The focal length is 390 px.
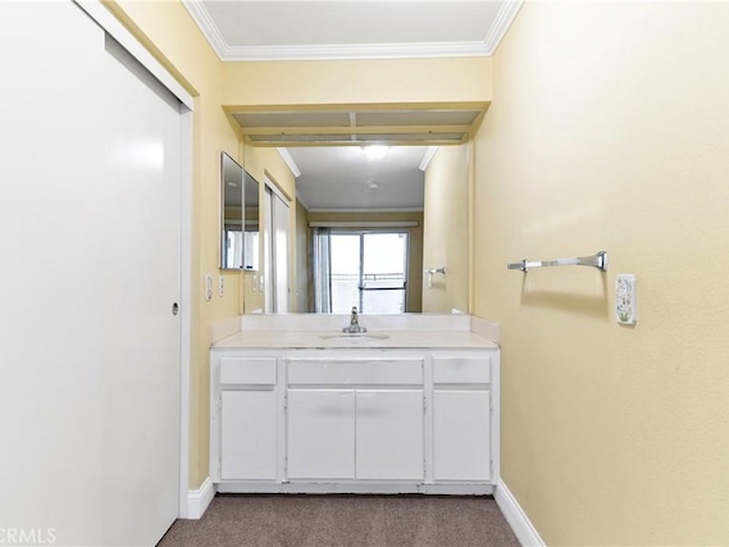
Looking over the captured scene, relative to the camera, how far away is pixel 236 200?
7.38 ft

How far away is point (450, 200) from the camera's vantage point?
2519 millimetres

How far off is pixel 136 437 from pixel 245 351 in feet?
1.99

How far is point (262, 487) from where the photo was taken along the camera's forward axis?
2002 mm

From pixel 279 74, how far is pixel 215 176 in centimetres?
67

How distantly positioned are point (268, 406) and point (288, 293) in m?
0.78

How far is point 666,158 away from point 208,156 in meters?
1.84

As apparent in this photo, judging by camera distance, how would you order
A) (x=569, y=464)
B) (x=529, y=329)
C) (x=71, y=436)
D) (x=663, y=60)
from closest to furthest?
(x=663, y=60), (x=71, y=436), (x=569, y=464), (x=529, y=329)

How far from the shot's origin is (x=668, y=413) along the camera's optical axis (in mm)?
897

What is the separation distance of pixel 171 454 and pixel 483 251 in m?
1.88

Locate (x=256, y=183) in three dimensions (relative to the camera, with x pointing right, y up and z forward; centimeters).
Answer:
(-70, 58, 251)

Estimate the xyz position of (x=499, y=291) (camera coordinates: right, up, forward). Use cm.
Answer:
(68, -9, 201)

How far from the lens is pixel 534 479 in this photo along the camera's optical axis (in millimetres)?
1585

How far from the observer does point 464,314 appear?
96.7 inches

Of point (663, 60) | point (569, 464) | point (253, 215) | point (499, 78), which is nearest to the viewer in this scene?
point (663, 60)

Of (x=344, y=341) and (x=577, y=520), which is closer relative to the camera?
(x=577, y=520)

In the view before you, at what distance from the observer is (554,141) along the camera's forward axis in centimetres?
143

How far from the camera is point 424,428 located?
1960 millimetres

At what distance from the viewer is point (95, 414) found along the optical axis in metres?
1.19

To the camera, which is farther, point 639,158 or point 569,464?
point 569,464

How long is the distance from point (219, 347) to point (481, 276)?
1.50 metres

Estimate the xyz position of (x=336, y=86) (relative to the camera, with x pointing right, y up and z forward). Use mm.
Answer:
(-156, 1024, 2140)

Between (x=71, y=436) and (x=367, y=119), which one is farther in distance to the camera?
(x=367, y=119)
